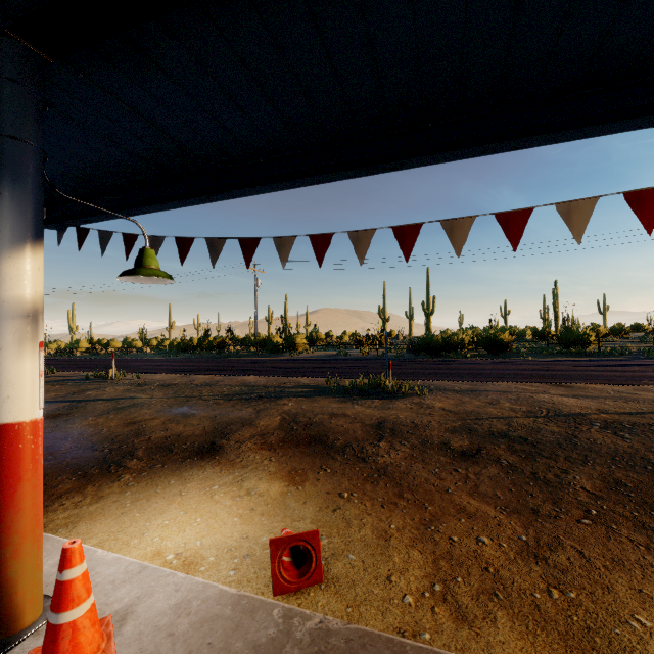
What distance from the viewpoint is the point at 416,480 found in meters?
4.45

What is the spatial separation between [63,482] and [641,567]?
676 centimetres

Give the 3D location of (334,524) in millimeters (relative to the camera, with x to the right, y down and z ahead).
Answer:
(82, 2122, 3510)

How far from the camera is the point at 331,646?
2.02 meters

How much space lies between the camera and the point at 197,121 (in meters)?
3.33

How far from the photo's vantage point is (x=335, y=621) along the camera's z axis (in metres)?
2.19

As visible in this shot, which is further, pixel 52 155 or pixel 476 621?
pixel 52 155

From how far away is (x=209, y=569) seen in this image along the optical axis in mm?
2922

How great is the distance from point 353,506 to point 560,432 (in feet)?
14.5

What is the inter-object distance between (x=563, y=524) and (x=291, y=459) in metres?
3.51

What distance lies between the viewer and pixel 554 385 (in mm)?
10031

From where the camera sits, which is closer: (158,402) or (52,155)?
(52,155)

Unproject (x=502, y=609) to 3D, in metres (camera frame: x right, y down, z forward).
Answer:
(1.32, 2.13, 2.47)

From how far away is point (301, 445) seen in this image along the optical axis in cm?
581

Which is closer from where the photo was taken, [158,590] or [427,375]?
[158,590]

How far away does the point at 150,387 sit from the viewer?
471 inches

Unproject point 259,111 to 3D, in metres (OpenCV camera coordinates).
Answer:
(-0.67, -2.11, 3.21)

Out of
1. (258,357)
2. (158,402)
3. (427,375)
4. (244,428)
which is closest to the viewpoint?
(244,428)

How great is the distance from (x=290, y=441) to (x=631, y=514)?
4652mm

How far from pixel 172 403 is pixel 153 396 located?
142 cm

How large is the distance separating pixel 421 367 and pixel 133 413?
37.9 ft

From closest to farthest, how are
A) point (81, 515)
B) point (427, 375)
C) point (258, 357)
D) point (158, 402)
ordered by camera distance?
point (81, 515) → point (158, 402) → point (427, 375) → point (258, 357)

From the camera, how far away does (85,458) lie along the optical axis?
18.2ft
